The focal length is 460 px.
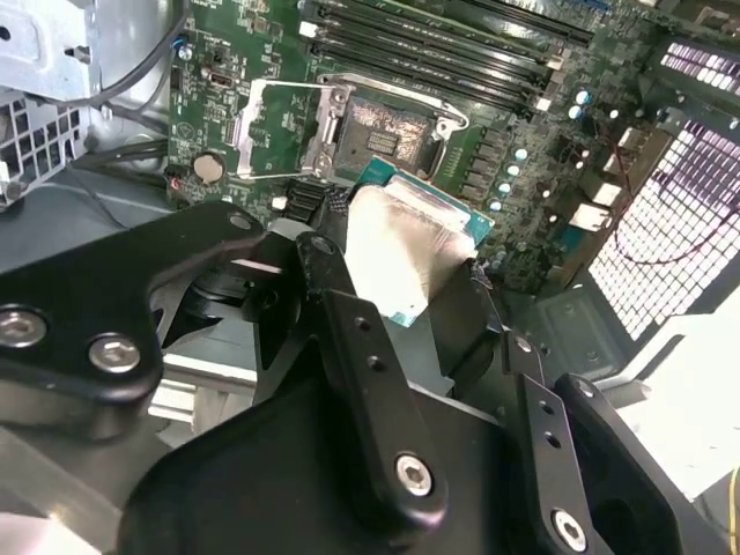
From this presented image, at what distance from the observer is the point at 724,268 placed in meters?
0.215

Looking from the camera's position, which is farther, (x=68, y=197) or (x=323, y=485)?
(x=68, y=197)

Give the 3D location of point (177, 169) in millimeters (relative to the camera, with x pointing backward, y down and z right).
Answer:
(-322, -75, -134)

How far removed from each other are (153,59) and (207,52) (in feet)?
0.144

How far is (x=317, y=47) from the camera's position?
0.274m

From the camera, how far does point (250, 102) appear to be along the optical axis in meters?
0.290

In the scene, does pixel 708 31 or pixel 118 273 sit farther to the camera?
pixel 708 31

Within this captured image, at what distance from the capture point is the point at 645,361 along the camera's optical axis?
0.245m

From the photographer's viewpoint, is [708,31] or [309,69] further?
[309,69]

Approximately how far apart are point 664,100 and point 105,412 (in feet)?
1.096

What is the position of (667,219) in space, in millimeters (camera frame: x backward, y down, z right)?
(-261, -32, 173)

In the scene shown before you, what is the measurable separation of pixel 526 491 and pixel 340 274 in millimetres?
56

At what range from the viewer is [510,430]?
8.7 cm

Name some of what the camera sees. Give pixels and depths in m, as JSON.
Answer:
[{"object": "cpu cover", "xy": [274, 125], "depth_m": 0.309}]

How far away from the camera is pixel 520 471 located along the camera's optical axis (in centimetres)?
7.6

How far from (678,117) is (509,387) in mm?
257

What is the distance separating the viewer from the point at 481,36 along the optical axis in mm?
270

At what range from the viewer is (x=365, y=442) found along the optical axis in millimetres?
63
